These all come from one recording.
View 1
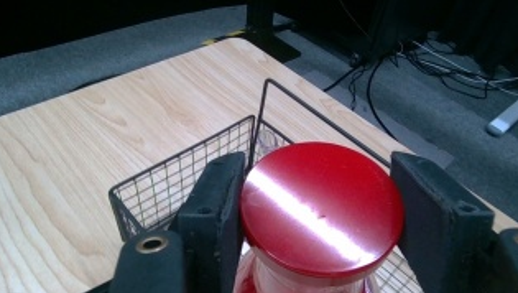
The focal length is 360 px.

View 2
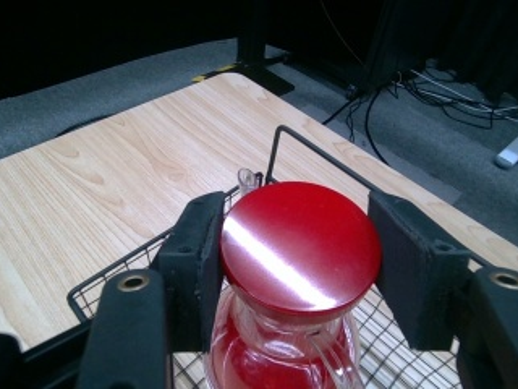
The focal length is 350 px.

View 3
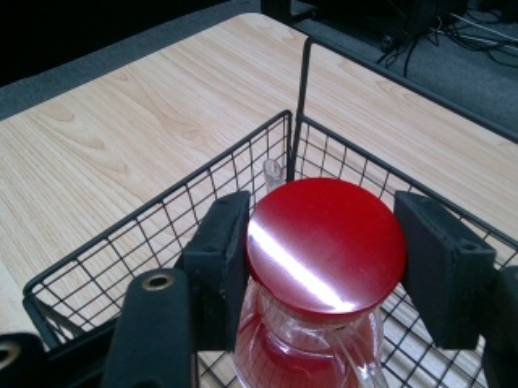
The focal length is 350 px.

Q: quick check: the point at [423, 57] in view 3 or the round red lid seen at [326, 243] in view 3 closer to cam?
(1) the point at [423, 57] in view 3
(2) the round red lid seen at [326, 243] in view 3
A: (2) the round red lid seen at [326, 243] in view 3
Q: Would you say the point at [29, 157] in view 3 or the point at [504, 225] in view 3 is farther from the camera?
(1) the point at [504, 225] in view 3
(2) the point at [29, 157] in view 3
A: (2) the point at [29, 157] in view 3
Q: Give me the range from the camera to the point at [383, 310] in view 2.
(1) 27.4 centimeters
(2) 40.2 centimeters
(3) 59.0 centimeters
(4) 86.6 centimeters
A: (1) 27.4 centimeters
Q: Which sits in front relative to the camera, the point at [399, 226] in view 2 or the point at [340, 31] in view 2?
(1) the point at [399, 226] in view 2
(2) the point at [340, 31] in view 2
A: (1) the point at [399, 226] in view 2
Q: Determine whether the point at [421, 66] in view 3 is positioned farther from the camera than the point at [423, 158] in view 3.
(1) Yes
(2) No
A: (1) Yes
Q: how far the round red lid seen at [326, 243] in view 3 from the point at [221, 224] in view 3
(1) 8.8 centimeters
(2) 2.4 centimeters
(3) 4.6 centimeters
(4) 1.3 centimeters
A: (2) 2.4 centimeters
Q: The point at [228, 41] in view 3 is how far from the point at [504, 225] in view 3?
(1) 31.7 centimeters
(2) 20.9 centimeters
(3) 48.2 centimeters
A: (1) 31.7 centimeters
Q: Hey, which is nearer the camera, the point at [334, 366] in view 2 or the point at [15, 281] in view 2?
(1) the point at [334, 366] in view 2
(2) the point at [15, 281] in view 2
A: (1) the point at [334, 366] in view 2
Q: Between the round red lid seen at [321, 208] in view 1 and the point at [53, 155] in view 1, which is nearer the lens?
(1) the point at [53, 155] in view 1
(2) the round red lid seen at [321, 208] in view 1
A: (2) the round red lid seen at [321, 208] in view 1
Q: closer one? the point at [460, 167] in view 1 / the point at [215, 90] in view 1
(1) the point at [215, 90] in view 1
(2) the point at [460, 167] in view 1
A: (1) the point at [215, 90] in view 1
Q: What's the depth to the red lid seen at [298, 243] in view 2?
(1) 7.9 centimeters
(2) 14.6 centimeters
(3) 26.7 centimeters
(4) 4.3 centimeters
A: (1) 7.9 centimeters
